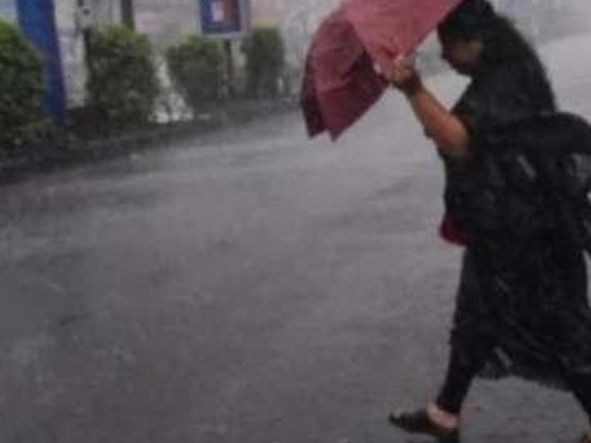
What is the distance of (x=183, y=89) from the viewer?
25410 mm

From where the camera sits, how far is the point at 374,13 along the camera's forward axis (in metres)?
3.95

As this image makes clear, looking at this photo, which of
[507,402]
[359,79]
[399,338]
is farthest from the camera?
[399,338]

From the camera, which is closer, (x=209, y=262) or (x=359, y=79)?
(x=359, y=79)

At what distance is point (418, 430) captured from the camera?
15.8ft

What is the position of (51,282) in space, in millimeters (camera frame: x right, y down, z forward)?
(-1623, 407, 8887)

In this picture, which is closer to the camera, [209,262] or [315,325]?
[315,325]

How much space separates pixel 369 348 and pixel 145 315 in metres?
1.72

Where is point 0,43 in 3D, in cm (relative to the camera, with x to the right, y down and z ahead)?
(-378, -229, 1716)

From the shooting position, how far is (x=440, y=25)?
4137mm

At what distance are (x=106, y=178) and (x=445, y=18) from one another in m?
12.3

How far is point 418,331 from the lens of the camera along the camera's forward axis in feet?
21.6

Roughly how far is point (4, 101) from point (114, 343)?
36.1 ft

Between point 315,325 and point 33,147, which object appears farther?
point 33,147

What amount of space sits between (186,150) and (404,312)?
42.7ft

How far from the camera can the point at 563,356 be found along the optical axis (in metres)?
4.33

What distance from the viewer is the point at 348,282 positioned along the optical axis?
7.99m

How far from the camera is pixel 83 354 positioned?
6686 mm

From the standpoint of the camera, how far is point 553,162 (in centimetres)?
422

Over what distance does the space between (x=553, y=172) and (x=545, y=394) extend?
139 centimetres

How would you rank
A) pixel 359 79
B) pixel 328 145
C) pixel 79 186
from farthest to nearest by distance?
pixel 328 145 > pixel 79 186 > pixel 359 79

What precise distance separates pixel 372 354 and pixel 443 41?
2.24 metres

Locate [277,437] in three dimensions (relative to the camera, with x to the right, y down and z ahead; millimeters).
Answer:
(-69, 826, 5038)
